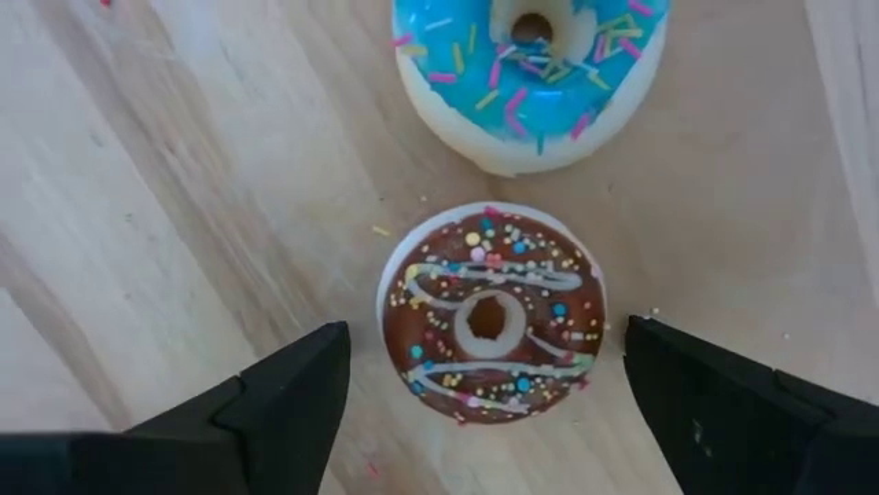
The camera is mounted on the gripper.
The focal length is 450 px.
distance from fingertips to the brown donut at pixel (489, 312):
1.7 cm
